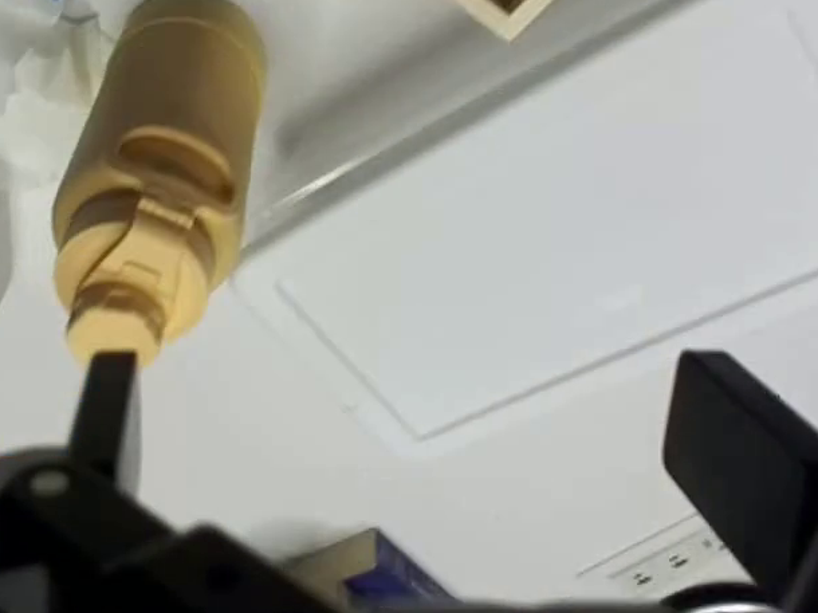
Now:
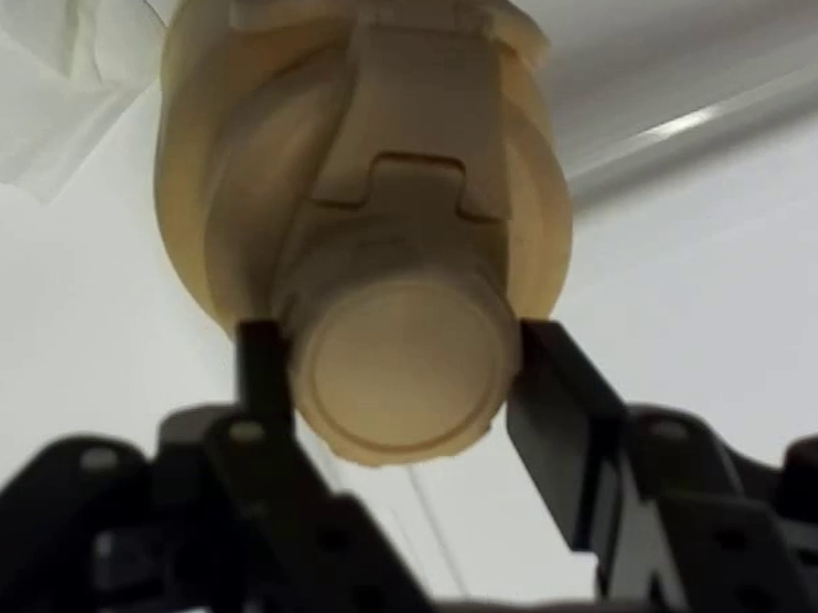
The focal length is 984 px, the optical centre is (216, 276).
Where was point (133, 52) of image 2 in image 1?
hidden
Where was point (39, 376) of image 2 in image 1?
hidden
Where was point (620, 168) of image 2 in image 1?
[403, 139]
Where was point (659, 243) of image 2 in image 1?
[431, 181]
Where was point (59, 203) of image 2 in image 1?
hidden
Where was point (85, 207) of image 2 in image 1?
hidden
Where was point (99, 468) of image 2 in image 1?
on the gripper
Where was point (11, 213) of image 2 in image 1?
hidden
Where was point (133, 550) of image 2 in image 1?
on the gripper
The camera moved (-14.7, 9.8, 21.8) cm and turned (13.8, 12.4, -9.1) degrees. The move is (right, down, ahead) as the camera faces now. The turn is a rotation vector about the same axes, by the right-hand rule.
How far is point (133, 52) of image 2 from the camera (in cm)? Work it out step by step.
Same point in image 1: hidden, so can't triangulate
Depth by eye ≈ 38.6 cm
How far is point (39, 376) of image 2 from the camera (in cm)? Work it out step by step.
Same point in image 1: hidden, so can't triangulate
Depth by eye ≈ 44.3 cm
